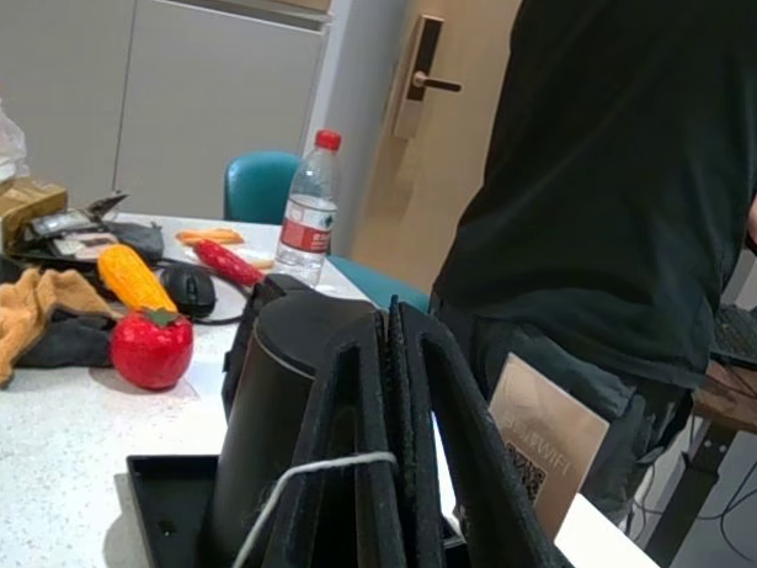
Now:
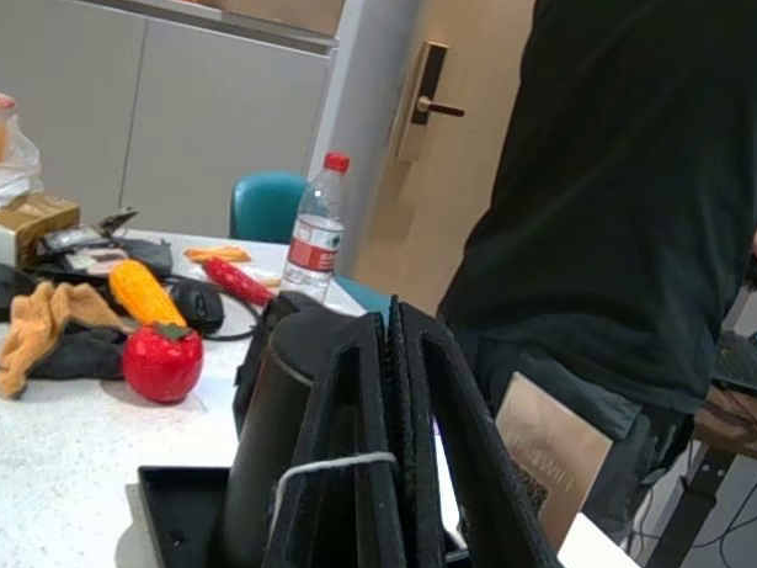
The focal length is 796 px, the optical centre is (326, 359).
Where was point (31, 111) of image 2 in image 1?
[17, 93]
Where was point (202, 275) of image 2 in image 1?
[194, 258]
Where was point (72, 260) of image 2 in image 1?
[60, 245]
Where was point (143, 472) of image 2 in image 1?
[132, 462]
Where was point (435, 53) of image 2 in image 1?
[430, 27]
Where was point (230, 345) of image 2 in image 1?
[221, 329]
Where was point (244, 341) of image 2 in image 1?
[233, 325]
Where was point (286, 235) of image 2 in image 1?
[279, 216]
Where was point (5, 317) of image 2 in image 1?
out of view
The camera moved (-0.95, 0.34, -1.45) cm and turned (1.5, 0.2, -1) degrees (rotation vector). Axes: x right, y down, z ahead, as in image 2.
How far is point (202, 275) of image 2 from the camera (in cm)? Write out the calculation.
Match in image 1: (194, 258)
Lens distortion: small
Corrected for the turn = (194, 258) rotated by (-1.5, -0.2, 1) degrees = (193, 277)
Disparity in x = 193 − 202 = -9 px, too small to triangulate
Depth ≈ 111.4 cm
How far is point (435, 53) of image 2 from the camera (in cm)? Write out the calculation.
Match in image 1: (430, 27)
Lens distortion: small
Corrected for the turn = (430, 27) rotated by (-1.5, -0.2, 1) degrees = (432, 53)
Disparity in x = 432 − 435 = -3 px, too small to triangulate
Depth ≈ 238.6 cm
